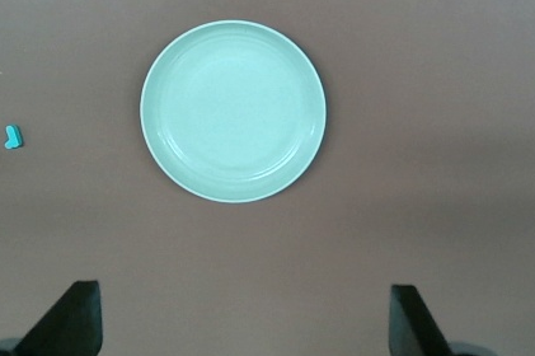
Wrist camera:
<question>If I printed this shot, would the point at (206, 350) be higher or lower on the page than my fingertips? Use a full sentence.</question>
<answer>The point at (206, 350) is lower in the shot.</answer>
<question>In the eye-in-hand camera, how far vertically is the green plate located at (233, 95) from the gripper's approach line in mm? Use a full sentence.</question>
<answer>In the eye-in-hand camera, the up/down gap between the gripper's aim and the green plate is 38 mm up.</answer>
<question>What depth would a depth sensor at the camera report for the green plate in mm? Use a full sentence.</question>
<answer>Measured from the camera, the green plate is 546 mm away.</answer>
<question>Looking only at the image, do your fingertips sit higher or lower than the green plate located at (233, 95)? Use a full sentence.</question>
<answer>The fingertips are lower in the image.</answer>
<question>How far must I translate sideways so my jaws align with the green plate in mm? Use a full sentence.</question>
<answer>The off-center distance of the green plate from the gripper centerline is 40 mm to the left.</answer>
